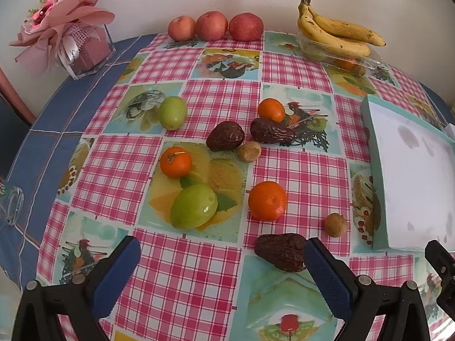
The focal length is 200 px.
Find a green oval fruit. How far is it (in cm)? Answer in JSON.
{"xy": [194, 206], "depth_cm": 17.6}
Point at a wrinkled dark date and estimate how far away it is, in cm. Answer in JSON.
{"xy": [282, 251], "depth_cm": 15.7}
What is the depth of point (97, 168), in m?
0.242
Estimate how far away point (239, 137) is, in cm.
21.3
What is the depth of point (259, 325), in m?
0.147
